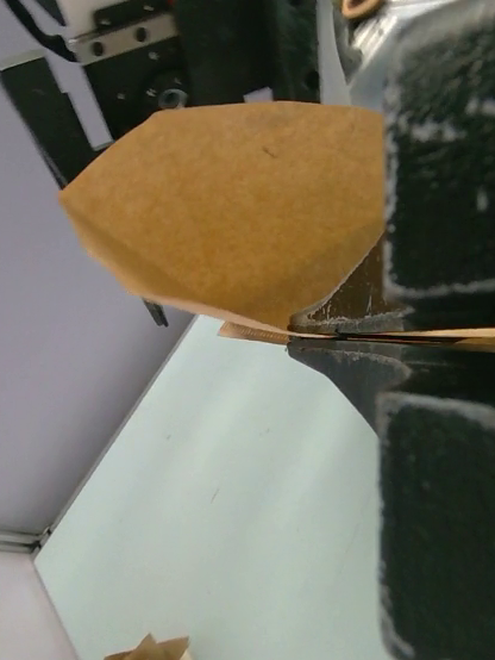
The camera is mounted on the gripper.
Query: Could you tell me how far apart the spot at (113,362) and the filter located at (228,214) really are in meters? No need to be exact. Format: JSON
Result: {"estimate_m": 0.74}
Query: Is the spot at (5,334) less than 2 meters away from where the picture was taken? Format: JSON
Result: {"estimate": true}
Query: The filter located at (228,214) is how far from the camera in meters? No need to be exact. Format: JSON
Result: {"estimate_m": 0.15}
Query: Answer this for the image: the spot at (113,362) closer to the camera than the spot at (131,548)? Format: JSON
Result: {"estimate": false}
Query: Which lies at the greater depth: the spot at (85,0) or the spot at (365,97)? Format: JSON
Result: {"estimate": "spot at (365,97)"}
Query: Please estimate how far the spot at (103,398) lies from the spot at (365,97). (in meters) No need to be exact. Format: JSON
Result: {"estimate_m": 0.74}
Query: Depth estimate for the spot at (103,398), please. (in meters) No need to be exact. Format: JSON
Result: {"estimate_m": 0.86}
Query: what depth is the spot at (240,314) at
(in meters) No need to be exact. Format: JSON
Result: {"estimate_m": 0.15}
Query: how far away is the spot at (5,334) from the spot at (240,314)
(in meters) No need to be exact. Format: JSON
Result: {"estimate_m": 0.67}
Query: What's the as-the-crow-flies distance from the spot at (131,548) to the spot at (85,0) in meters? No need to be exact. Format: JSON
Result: {"estimate_m": 0.71}
